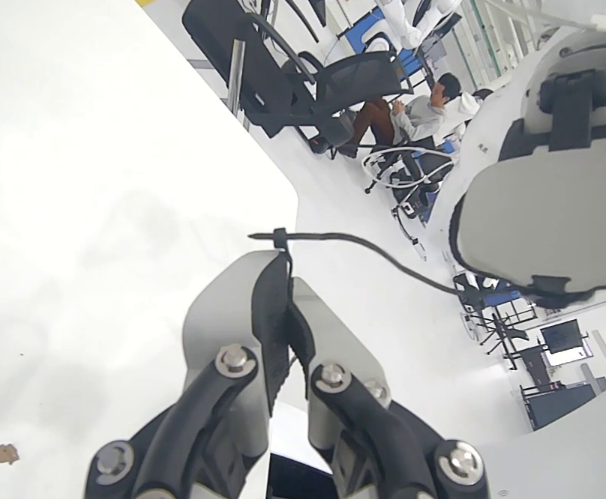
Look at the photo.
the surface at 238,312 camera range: 10.0 cm.
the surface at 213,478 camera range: 7.3 cm.
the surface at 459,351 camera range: 420.1 cm.
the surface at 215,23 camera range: 111.0 cm.
